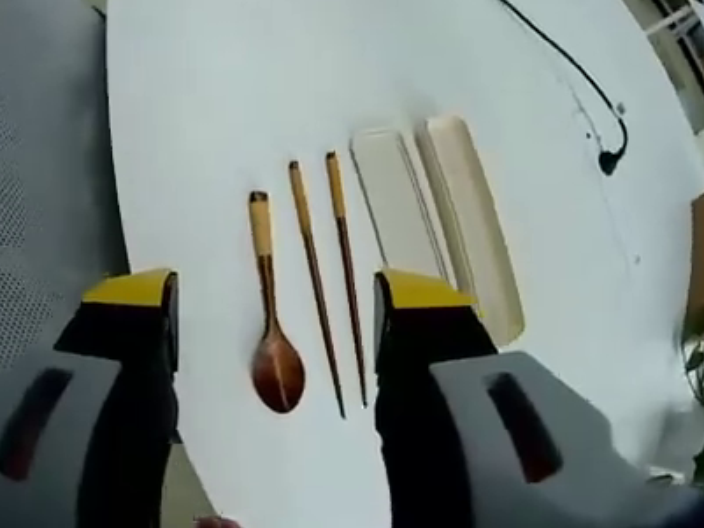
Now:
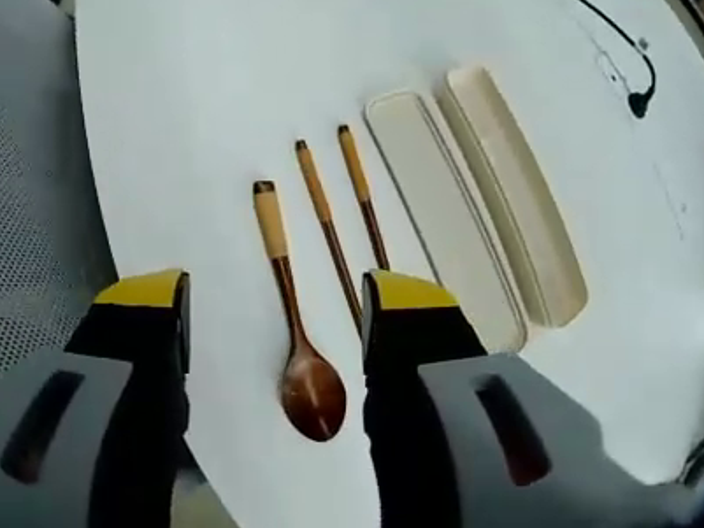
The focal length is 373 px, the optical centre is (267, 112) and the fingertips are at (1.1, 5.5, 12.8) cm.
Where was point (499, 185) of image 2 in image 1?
[457, 222]
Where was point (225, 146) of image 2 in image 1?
[229, 157]
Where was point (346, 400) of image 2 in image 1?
[305, 379]
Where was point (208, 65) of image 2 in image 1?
[221, 84]
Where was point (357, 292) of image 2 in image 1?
[325, 292]
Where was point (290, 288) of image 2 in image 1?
[270, 282]
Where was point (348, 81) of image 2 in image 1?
[339, 113]
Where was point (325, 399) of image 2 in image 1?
[287, 376]
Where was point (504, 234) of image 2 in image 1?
[456, 263]
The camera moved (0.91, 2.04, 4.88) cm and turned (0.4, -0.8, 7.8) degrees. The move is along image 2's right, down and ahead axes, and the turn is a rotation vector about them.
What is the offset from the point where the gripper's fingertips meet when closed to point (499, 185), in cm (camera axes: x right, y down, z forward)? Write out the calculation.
In image 1: (457, 222)
Lens distortion: too large to triangulate
Estimated depth ≈ 24.3 cm
Right of the camera ≈ 17.8 cm
Down from the camera ≈ 5.6 cm
Offset = (right, down, depth) - fingertips = (17.8, 5.6, 24.3) - (1.1, 5.5, 12.8) = (16.7, 0.1, 11.5) cm
If I closed now, would that point be between the fingertips? no
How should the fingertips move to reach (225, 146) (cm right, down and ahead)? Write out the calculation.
In image 1: (229, 157)
Lens distortion: small
With the camera's turn undone = (229, 157) rotated by (-0.4, 0.8, -7.8) degrees = (241, 164)
Disparity in y = 164 - 146 = 18 px
Pixels from centre = 164 - 112 = 52 px
Depth = (focal length × move down - pixels from centre × move ahead) / disparity = (373 × 2.04 - 52 × 4.88) / 18 = (760.92 - 253.76) / 18 = 507.16 / 18 = 28.2 cm
Right of the camera = (x - centre x) × depth / focal length = (225 - 267) × 28.2 / 373 = -3.2 cm
Down from the camera = (y - centre y) × depth / focal length = (146 - 112) × 28.2 / 373 = 2.6 cm
Offset = (right, down, depth) - fingertips = (-3.2, 2.6, 28.2) - (1.1, 5.5, 12.8) = (-4.3, -2.9, 15.4) cm
If I closed now, would that point be between the fingertips? no
